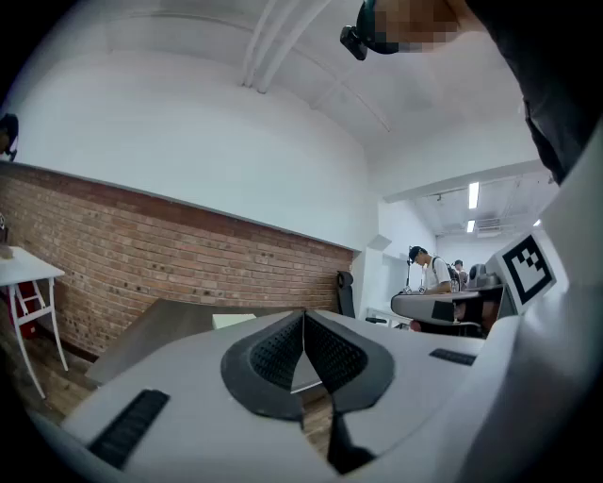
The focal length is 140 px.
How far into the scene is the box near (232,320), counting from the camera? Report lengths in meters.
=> About 0.649 m
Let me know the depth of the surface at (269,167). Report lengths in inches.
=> About 42.8 in
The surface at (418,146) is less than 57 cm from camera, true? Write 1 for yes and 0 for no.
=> 0
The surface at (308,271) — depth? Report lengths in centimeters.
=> About 138.2 cm
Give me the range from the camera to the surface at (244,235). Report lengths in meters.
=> About 1.081 m
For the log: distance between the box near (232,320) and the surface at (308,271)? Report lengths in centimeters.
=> About 86.0 cm
